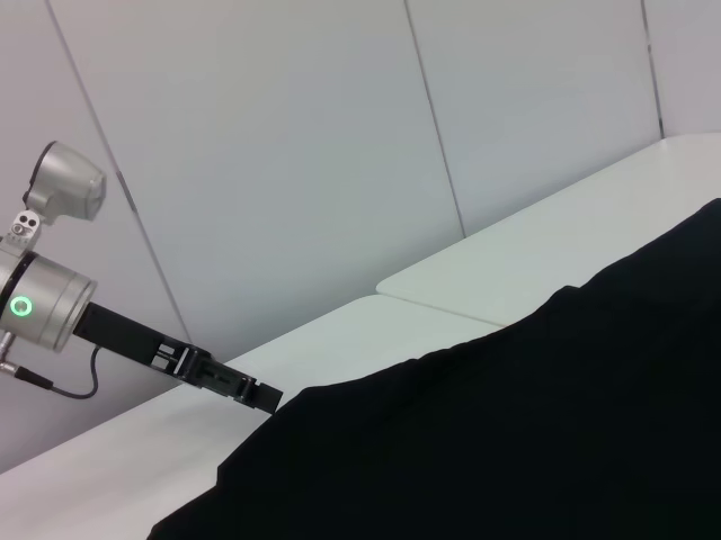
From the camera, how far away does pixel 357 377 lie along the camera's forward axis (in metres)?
0.615

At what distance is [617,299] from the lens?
593 millimetres

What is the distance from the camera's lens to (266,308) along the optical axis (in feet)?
2.730

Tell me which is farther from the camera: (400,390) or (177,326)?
(177,326)

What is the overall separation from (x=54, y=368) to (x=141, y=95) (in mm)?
305

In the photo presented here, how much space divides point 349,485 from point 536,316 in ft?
0.830

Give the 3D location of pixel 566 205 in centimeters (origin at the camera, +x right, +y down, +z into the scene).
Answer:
(26.6, -9.0, 91.7)

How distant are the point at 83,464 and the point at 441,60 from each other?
0.620 meters

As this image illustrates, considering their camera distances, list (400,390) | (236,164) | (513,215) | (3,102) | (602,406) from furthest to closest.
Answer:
(513,215)
(236,164)
(3,102)
(400,390)
(602,406)

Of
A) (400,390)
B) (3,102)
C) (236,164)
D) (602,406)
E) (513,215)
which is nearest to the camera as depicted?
(602,406)

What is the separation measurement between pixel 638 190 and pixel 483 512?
2.010 ft

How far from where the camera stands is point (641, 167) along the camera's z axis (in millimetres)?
973

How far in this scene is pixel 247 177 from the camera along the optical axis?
791 mm

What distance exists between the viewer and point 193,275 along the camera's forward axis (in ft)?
2.583

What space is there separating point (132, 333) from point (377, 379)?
20.6 cm

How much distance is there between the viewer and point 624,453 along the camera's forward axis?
0.407m

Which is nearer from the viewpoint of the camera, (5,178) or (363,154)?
(5,178)

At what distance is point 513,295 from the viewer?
0.687 meters

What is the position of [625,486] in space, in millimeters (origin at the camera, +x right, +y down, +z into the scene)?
(143, 119, 381)

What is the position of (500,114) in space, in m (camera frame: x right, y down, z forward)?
(0.181, -0.215, 0.933)

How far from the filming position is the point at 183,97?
2.437 ft

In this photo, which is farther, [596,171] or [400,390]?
[596,171]

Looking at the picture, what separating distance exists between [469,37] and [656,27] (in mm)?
314
